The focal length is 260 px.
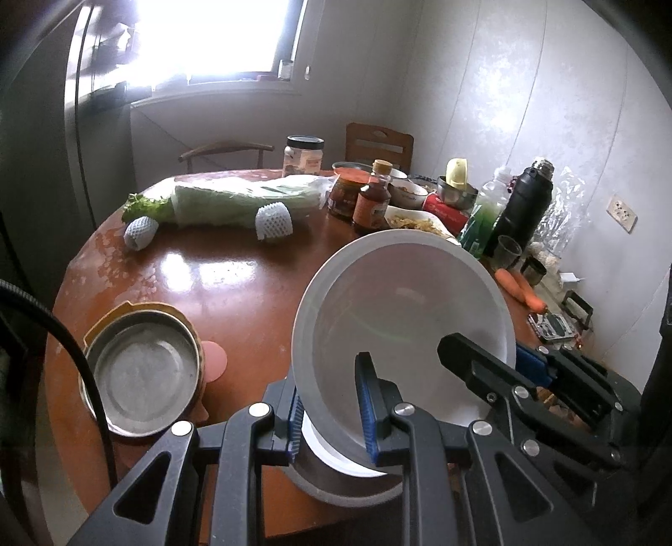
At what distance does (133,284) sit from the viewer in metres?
0.307

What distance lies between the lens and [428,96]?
103.1 cm

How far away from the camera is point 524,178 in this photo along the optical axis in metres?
0.429

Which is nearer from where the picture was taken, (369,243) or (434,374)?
(369,243)

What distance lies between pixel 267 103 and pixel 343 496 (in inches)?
59.11

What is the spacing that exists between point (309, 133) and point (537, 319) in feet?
4.562

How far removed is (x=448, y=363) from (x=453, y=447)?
0.057 m

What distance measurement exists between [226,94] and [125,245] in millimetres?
1086

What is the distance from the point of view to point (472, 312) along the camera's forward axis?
0.420 feet

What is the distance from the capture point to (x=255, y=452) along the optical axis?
0.062m

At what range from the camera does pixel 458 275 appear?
0.408 ft

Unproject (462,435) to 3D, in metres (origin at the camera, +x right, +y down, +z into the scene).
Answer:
(0.042, 0.046, 0.067)

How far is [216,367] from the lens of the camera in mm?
227

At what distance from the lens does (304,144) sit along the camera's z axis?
54.2 centimetres

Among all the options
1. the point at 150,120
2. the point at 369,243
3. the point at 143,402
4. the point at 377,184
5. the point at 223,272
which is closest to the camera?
the point at 369,243

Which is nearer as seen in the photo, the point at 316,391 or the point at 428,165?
the point at 316,391

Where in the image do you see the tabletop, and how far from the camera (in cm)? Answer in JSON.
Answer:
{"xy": [235, 303], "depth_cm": 32.7}

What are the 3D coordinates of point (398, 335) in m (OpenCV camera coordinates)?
(0.038, 0.025, 0.147)
